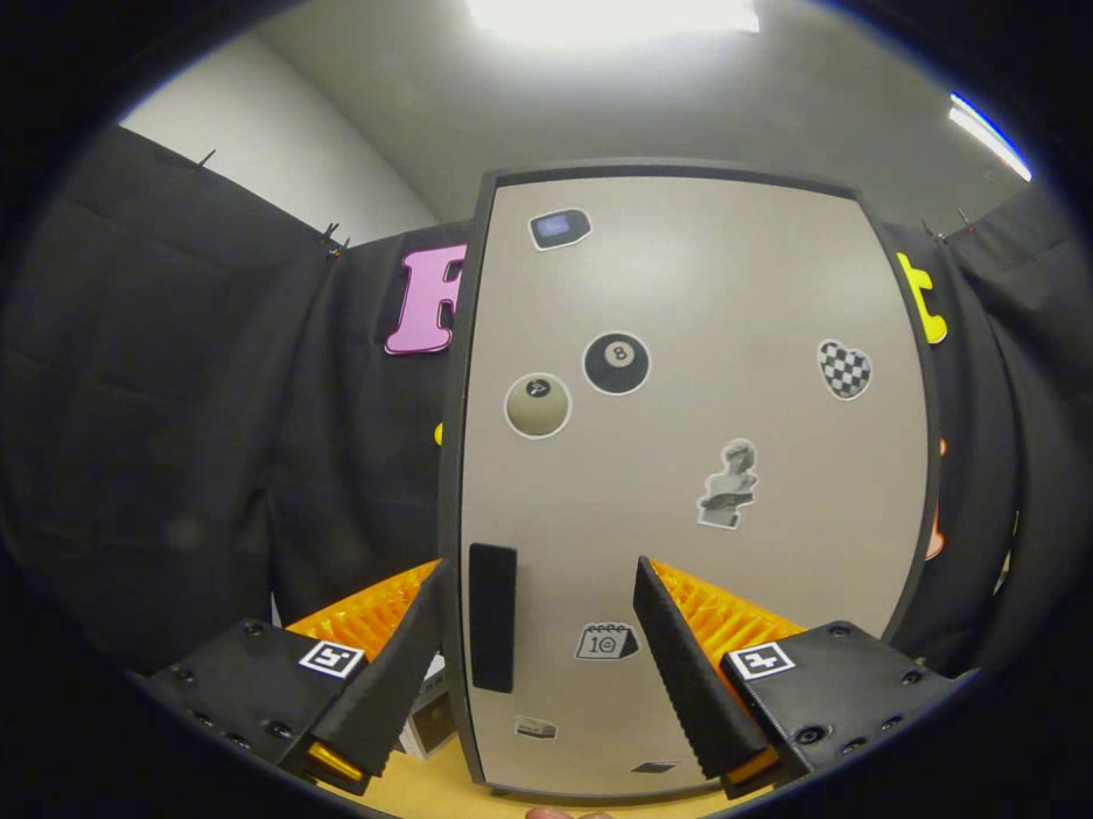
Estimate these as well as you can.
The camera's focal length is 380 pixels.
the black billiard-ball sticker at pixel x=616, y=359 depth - 25.4 cm
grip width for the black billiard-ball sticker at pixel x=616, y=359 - 4.5 cm
